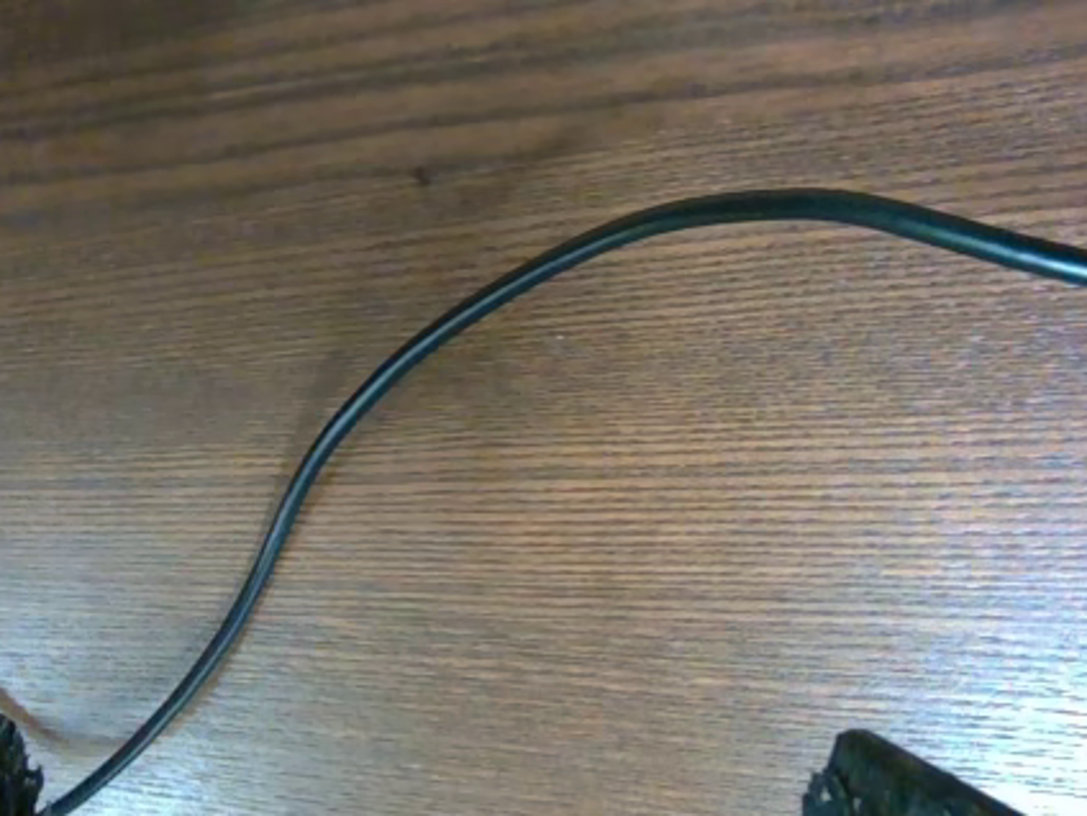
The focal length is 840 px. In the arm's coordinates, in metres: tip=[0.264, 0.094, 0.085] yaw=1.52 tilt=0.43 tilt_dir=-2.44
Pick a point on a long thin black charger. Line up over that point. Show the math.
Long thin black charger: at (1085, 268)
Going straight down, the gripper lands at: (560, 568)
Offset right in the image ≈ 0.093 m
Offset up in the image ≈ 0.063 m
Image right, in the arm's axes = (cos(yaw), sin(yaw)) = (cos(1.52), sin(1.52)) = (0.051, 0.999)
Image up, in the arm's axes = (-sin(yaw), cos(yaw)) = (-0.999, 0.051)
Move = offset right × image right + offset up × image up = 0.093 × (0.051, 0.999) + 0.063 × (-0.999, 0.051) = (-0.058, 0.096) m
Target = tip + move = (0.264, 0.094) + (-0.058, 0.096) = (0.206, 0.190) m
Distance to move = √((-0.058)² + 0.096²) = 0.112 m
Lined up before the move (within 0.02 m)? 0.112 ≥ 0.02, so no
